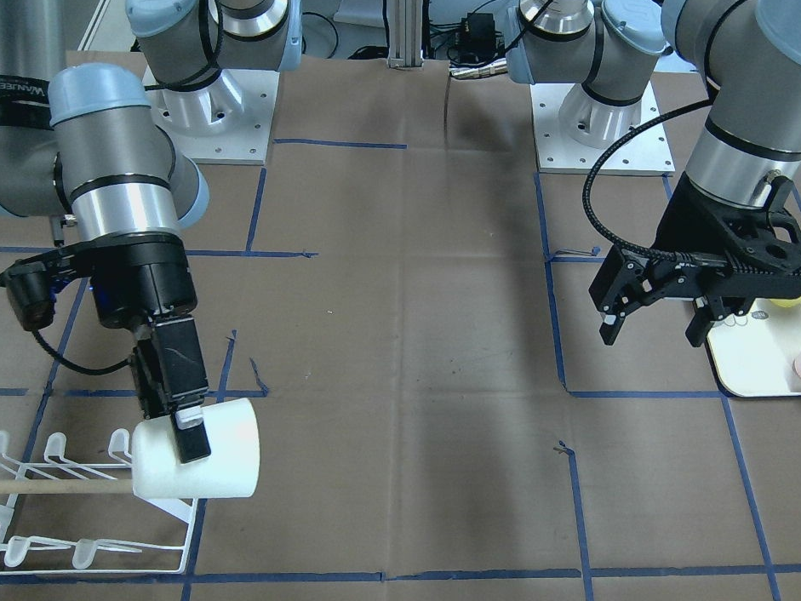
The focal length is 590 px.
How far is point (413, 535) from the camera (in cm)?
76.3
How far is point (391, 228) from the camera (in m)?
0.997
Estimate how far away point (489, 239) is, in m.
1.000
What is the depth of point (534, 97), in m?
1.154
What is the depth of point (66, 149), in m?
0.470
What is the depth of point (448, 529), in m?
0.764
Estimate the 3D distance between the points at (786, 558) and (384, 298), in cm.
65.6
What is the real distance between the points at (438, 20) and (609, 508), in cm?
204.0
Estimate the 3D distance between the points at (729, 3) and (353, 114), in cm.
80.6
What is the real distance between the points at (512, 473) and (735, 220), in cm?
48.2
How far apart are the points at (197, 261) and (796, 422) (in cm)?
94.2
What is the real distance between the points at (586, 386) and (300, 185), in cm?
59.1
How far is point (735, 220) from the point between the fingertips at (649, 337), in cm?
16.9
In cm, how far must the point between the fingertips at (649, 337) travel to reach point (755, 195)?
18.6
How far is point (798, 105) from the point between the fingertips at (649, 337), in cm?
25.2
